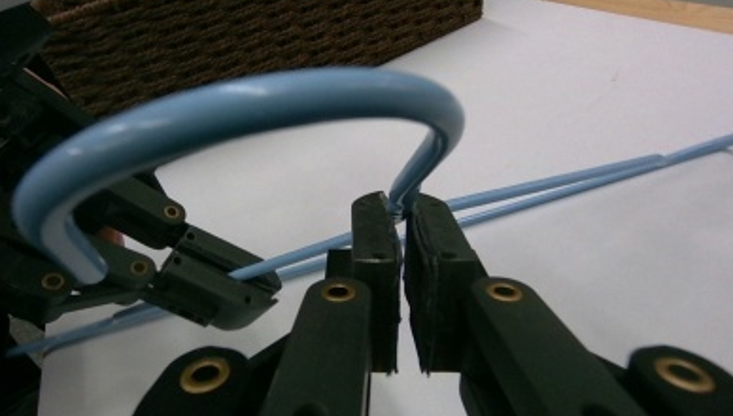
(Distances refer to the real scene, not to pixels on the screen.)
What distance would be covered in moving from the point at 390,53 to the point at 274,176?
0.575 feet

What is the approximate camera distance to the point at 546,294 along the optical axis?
18.5 centimetres

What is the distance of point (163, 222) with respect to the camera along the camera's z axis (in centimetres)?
14.0

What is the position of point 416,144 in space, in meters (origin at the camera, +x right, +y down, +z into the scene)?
(0.035, -0.044, 0.285)

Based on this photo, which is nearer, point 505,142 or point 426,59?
point 505,142

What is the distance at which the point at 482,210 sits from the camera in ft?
0.75

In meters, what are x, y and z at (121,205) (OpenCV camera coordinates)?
(-0.083, -0.001, 0.137)

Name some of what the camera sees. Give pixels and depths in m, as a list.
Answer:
- dark brown woven basket (272, 23): 0.316 m

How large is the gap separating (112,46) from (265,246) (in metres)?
0.18

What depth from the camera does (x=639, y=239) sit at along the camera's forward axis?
19.5cm

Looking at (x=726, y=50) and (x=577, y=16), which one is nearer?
(x=726, y=50)

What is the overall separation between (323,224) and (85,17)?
8.18 inches

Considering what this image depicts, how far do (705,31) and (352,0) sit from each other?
0.903 feet

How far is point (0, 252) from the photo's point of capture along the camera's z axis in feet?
0.37

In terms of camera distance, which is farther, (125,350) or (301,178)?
(301,178)

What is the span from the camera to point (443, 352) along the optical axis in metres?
0.08

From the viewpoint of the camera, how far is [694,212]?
0.20 meters

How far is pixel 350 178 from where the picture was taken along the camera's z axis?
273mm
